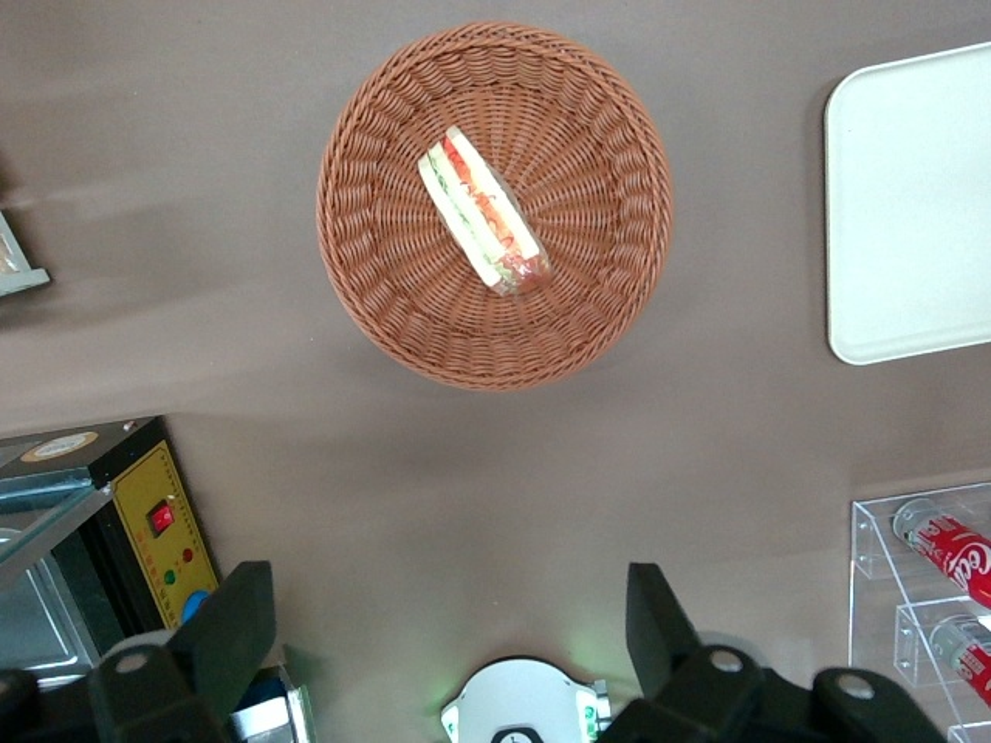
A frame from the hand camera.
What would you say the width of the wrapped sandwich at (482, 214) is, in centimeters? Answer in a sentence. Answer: The wrapped sandwich at (482, 214) is roughly 5.2 centimetres across.
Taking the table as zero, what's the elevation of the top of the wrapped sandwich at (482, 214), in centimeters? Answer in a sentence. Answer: Measured up from the table, the highest point of the wrapped sandwich at (482, 214) is at 13.3 centimetres.
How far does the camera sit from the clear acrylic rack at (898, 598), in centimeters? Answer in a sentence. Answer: The distance from the camera to the clear acrylic rack at (898, 598) is 67.8 centimetres.
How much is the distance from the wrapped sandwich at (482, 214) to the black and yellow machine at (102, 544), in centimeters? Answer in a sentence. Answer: The straight-line distance between the wrapped sandwich at (482, 214) and the black and yellow machine at (102, 544) is 42.1 centimetres.
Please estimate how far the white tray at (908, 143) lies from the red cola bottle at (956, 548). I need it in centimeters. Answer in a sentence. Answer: The 3D distance between the white tray at (908, 143) and the red cola bottle at (956, 548) comes to 37.8 centimetres.
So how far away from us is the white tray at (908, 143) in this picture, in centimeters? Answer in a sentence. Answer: The z-distance from the camera to the white tray at (908, 143) is 52.5 centimetres.
